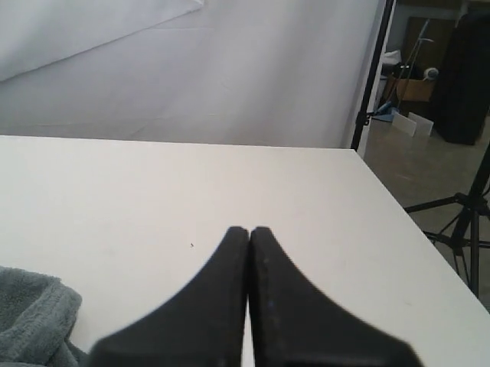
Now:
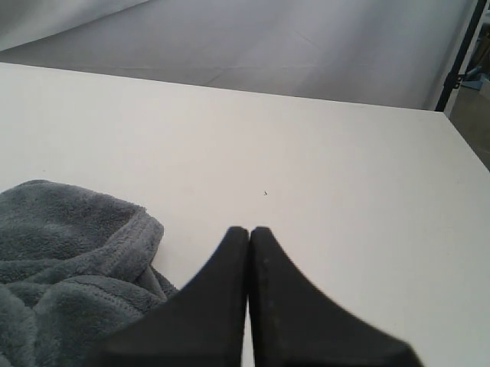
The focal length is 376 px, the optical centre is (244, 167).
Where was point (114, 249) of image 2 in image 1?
[22, 330]
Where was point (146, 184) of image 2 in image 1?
[64, 250]
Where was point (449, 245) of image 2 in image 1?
[366, 276]
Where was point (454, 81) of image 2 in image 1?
[363, 119]
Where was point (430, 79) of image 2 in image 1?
[343, 117]
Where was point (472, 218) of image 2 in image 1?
[385, 246]
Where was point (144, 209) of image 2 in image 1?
[58, 279]
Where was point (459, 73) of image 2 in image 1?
[367, 111]
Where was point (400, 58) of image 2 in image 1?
[315, 101]
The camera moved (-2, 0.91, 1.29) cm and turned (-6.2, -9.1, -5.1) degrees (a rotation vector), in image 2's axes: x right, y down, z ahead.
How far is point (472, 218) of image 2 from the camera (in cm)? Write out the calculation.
Same point in image 1: (385, 246)
Lens distortion: small
Corrected for the turn = (385, 246) rotated by (6.2, 9.1, 5.1) degrees = (448, 224)
Shift in x = 448 - 472 = -24 px
Pixels from centre = 448 - 244 = 204 px
Depth = (focal length * move right - pixels from centre * move ahead) / shift = (376 * (-2) - 204 * 1.29) / (-24) = (-752 - 263.16) / (-24) = -1015.16 / (-24) = 42.3 cm
